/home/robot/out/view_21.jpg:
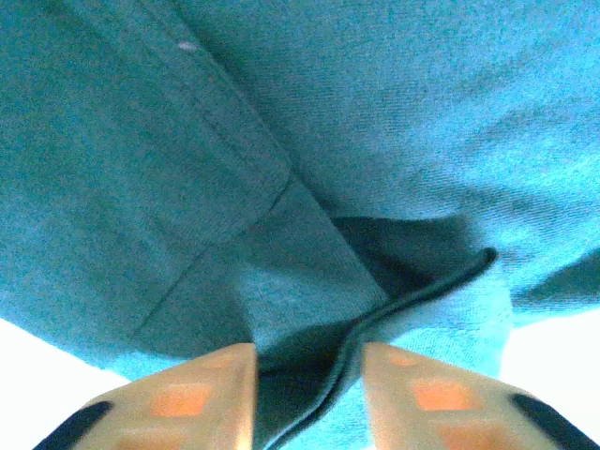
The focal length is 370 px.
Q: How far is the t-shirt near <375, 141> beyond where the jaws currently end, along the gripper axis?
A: 13 millimeters.
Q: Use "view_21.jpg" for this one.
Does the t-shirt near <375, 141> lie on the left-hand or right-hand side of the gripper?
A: Right.
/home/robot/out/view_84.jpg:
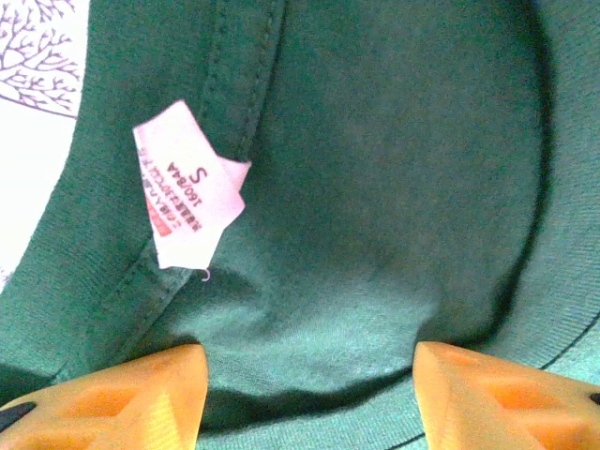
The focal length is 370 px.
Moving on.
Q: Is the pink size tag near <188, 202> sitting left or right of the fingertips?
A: Left.
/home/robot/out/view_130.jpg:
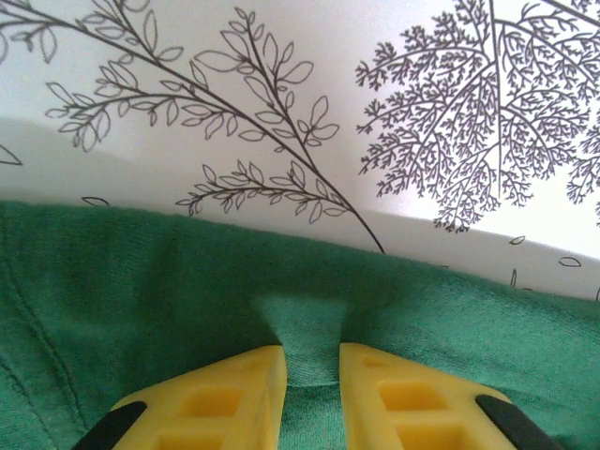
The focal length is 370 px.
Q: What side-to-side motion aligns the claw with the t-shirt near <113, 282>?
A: Left by 40 millimeters.
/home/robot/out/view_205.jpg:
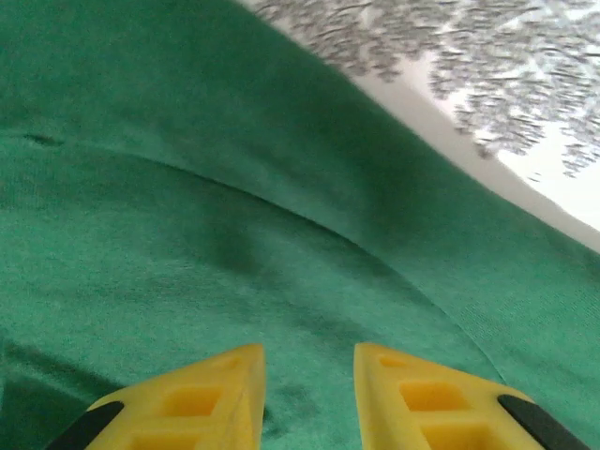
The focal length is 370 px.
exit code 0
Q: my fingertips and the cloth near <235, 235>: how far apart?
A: 39 millimeters.
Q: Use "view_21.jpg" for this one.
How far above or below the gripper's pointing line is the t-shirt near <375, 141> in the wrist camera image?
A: Up by 53 millimeters.
